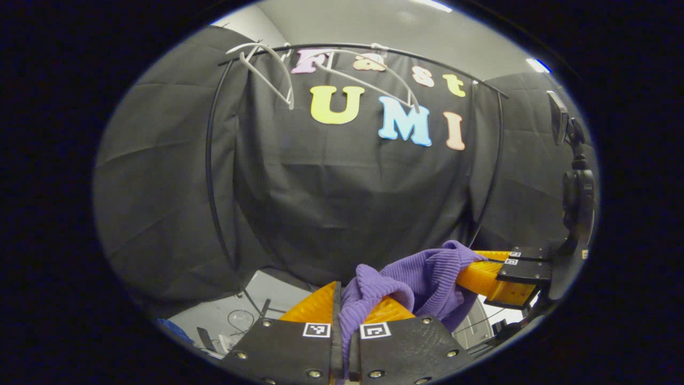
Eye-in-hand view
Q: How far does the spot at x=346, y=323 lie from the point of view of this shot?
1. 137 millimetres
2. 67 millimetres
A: 2. 67 millimetres
